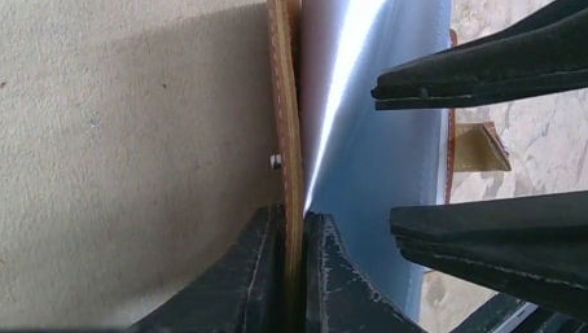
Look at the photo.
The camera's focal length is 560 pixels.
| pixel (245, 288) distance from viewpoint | 0.092 m. |
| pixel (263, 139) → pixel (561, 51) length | 0.110 m. |
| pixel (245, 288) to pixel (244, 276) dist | 0.005 m. |
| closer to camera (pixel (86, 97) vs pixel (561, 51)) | Pixel (561, 51). |
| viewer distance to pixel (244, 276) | 0.097 m. |
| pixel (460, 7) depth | 0.240 m. |
